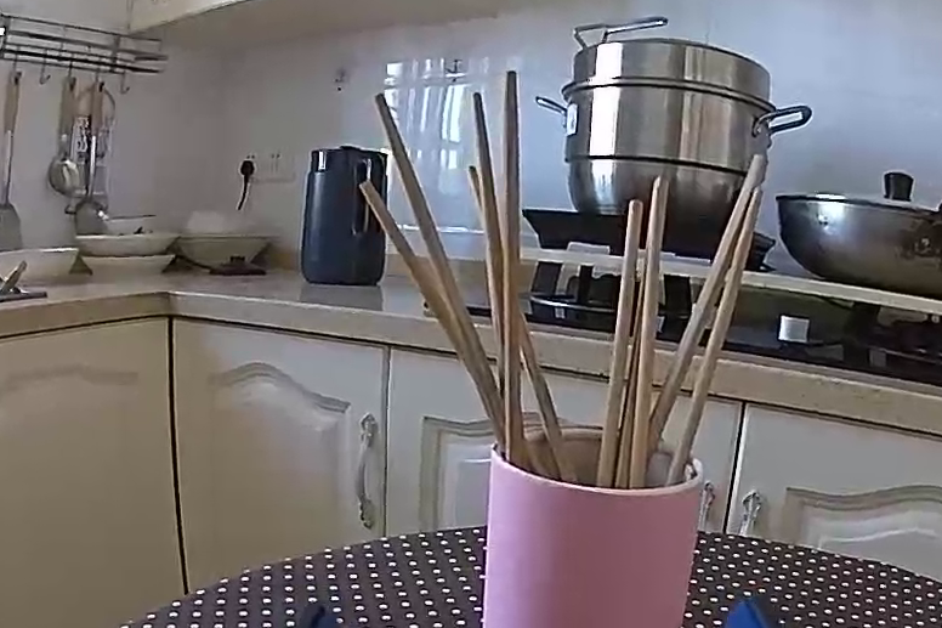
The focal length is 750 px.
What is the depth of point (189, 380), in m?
1.026
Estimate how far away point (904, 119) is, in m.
1.052
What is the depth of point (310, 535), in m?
0.987
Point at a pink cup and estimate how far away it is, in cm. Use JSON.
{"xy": [586, 575], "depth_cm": 25.4}
